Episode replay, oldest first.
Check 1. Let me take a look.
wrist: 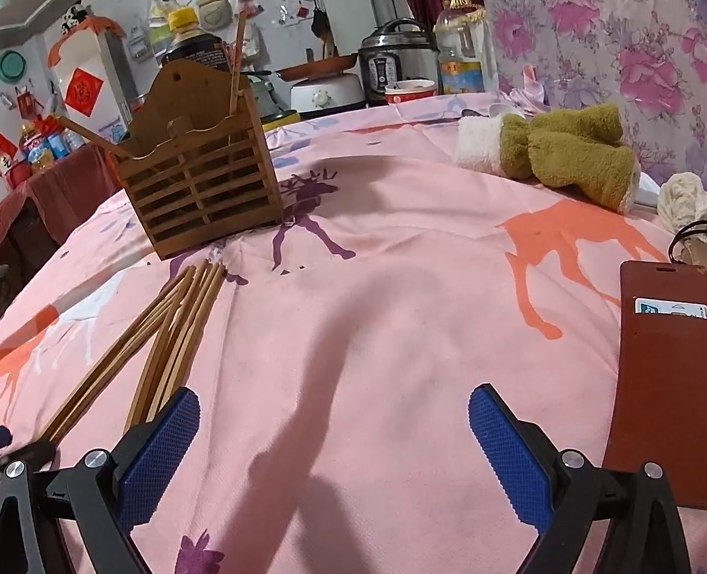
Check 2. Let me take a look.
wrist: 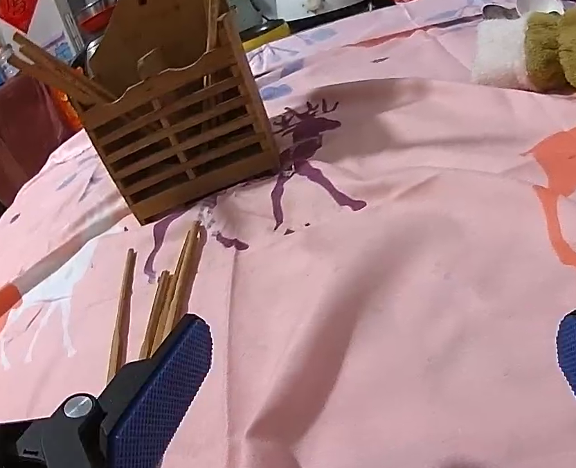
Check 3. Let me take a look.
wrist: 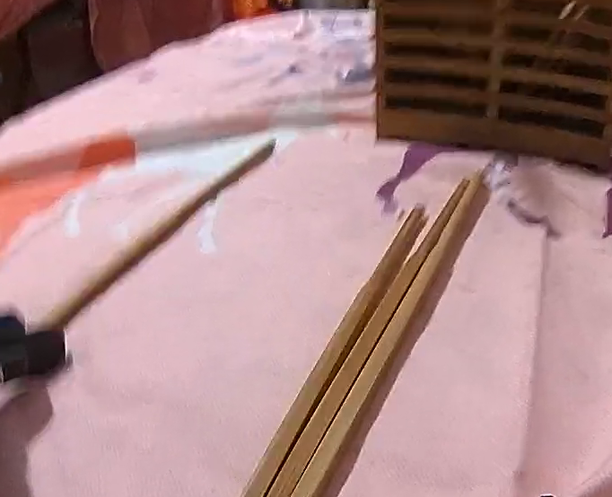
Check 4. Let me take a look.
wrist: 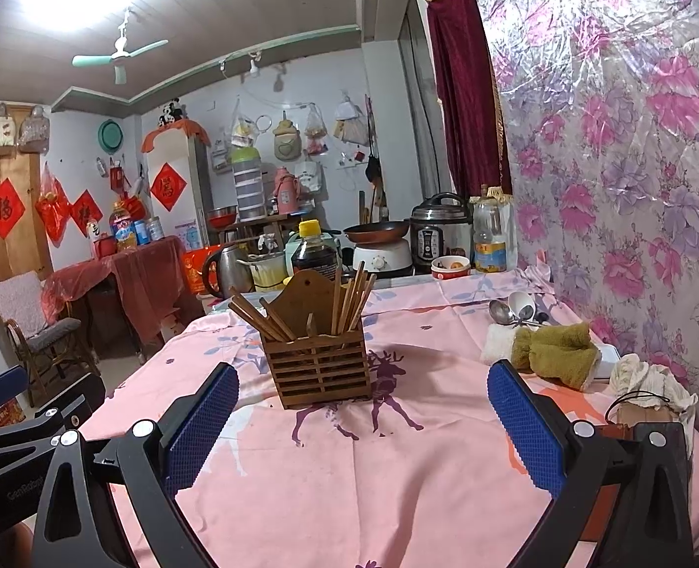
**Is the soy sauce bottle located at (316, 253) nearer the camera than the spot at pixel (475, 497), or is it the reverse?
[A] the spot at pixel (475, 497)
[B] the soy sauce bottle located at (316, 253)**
[A]

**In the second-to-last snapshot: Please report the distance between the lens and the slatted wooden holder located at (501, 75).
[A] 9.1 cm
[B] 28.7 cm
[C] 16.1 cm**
[B]

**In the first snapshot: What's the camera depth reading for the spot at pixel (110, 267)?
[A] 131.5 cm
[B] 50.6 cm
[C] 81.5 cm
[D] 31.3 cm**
[D]

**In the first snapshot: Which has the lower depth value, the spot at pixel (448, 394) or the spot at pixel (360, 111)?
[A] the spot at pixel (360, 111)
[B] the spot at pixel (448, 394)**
[B]

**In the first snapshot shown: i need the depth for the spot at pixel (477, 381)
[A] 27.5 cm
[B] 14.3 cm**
[B]

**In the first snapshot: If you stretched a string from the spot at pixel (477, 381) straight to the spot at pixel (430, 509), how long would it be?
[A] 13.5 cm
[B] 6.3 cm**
[B]

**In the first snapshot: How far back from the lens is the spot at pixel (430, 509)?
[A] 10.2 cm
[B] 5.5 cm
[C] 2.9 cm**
[A]

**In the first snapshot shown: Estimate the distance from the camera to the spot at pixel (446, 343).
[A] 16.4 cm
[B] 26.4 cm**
[A]

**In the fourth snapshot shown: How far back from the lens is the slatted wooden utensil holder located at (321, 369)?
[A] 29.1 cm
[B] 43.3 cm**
[B]

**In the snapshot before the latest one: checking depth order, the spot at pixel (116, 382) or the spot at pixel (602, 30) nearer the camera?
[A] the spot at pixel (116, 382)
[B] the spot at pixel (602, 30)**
[A]

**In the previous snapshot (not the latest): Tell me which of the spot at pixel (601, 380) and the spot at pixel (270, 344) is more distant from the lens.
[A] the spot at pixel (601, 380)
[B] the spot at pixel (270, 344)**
[B]

